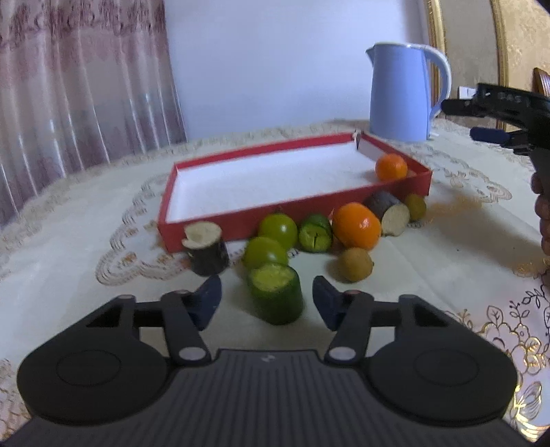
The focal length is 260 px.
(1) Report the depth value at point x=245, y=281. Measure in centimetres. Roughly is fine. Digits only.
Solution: 20
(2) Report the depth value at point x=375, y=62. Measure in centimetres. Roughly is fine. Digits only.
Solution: 47
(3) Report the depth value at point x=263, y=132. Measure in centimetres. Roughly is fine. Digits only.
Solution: 63
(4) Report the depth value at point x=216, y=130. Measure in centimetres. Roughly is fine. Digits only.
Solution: 125
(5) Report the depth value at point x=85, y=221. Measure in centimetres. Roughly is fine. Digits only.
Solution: 32
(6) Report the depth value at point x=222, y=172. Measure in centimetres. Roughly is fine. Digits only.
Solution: 39
